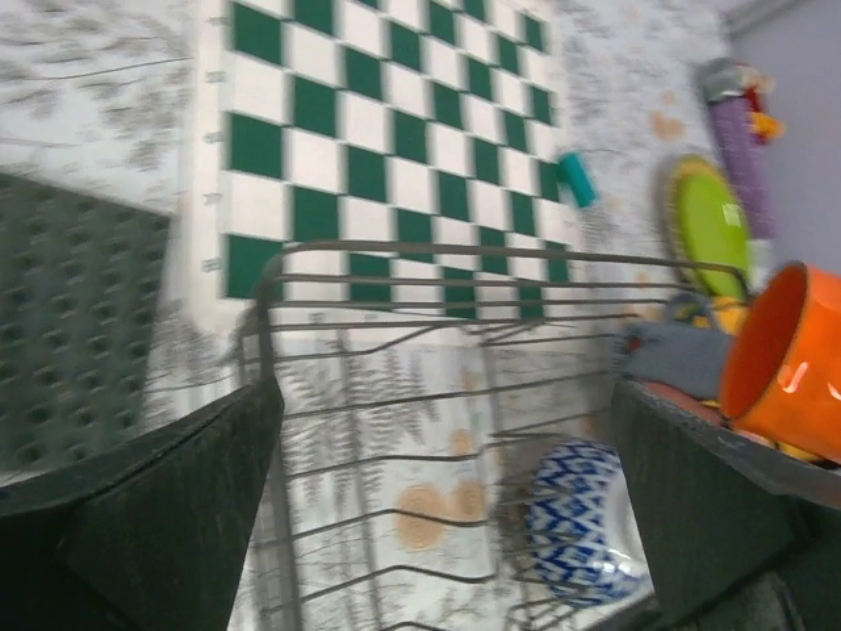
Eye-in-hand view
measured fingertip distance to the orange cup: 195 millimetres
